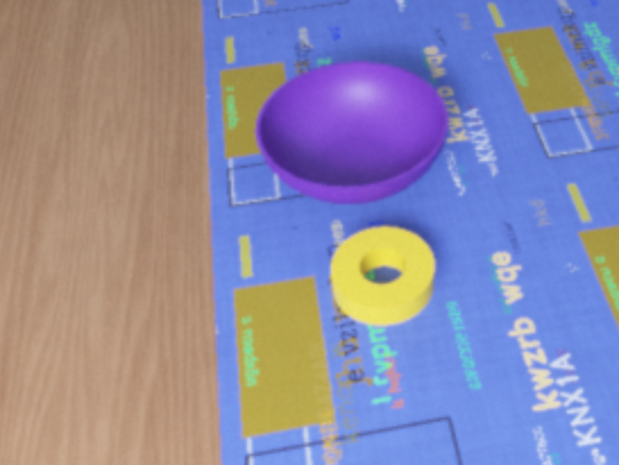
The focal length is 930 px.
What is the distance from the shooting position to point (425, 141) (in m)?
0.72

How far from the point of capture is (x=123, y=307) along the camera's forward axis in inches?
57.10

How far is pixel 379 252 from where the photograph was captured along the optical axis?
654 mm

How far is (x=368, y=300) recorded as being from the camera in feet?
2.04

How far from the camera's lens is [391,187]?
2.163 feet

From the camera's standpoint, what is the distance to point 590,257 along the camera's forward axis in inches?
25.50

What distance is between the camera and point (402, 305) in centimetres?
61.7
